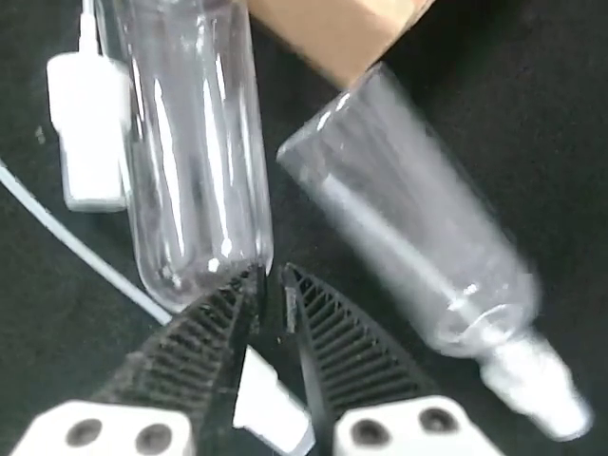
lens-to-capped bottle at x=427, y=256 distance - 15.5 centimetres
sensor-to-surface at x=109, y=72 distance - 12.2 centimetres
distance from the capped bottle at x=427, y=256 to the surface at x=109, y=72 - 11.8 centimetres
the surface at x=331, y=210 camera range - 15.6 centimetres
the surface at x=292, y=48 depth (from camera) - 15.1 centimetres
viewer distance to the surface at x=509, y=219 - 16.5 centimetres
